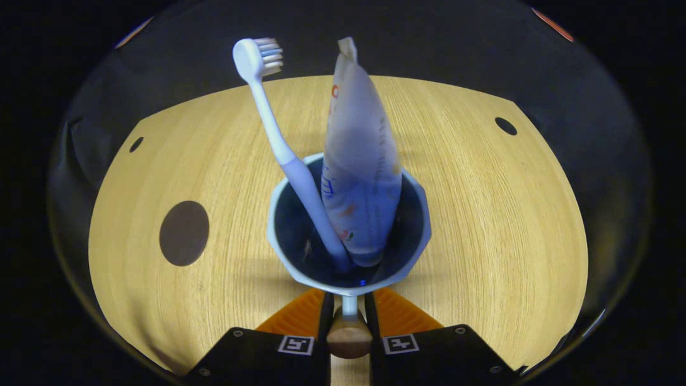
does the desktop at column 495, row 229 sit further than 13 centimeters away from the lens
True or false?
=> True
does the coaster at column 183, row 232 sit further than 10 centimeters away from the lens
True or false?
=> True
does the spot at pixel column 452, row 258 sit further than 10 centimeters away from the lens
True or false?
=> True
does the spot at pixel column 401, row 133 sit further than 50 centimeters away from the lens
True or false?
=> False
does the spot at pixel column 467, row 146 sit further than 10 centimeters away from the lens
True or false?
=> True
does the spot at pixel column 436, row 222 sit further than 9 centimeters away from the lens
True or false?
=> True
